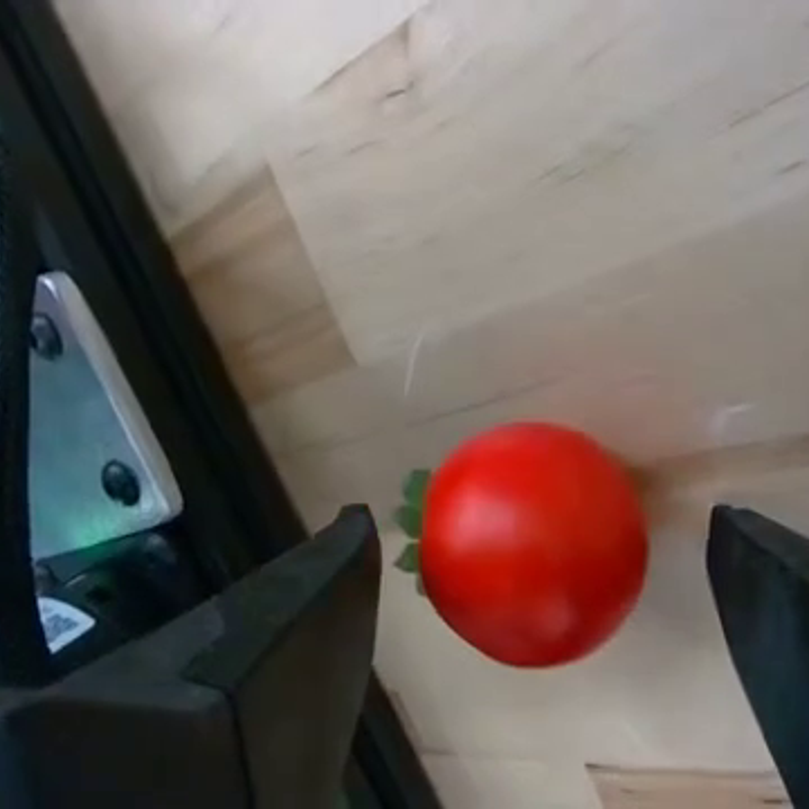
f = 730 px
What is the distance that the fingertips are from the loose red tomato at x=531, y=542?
1.9 centimetres, roughly.

